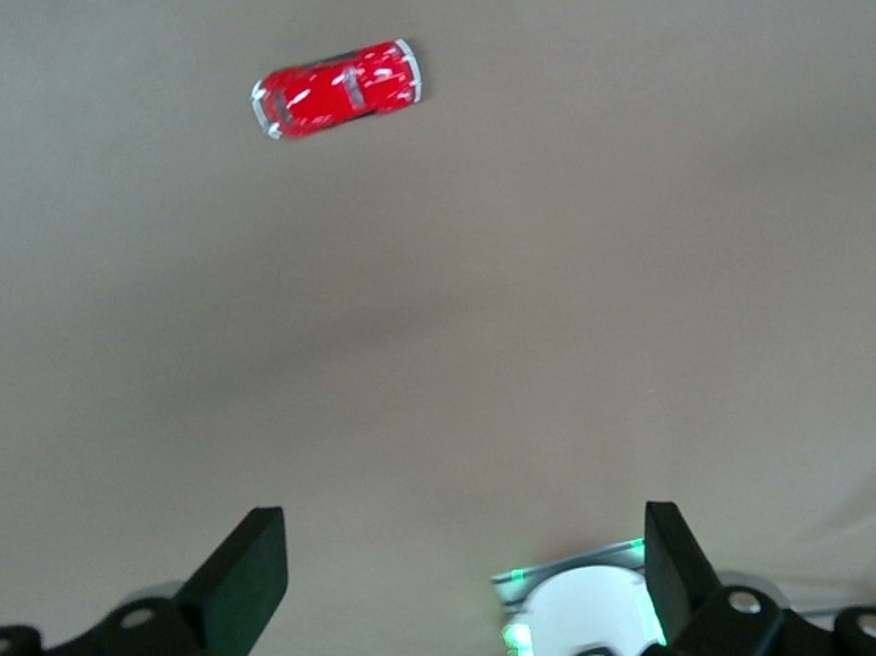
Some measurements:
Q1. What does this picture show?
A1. It shows a red toy car on a plain greyish-beige surface, with black gripper fingers and a partly hidden white, grey and green object at the bottom.

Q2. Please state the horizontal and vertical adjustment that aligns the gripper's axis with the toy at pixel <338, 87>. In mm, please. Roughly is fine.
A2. 106 millimetres to the left, 176 millimetres up

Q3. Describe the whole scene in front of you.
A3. I'm looking at a plain, greyish-beige surface with a small red toy car near the top. The two black fingers of my gripper reach in from the bottom corners. Beside the right finger is a partly hidden object with a white rounded shape and bright green patches.

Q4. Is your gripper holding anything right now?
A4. No, my gripper is open with nothing held between its fingers.

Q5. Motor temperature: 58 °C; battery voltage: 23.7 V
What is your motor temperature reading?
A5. My motor temperature is 58 °C.

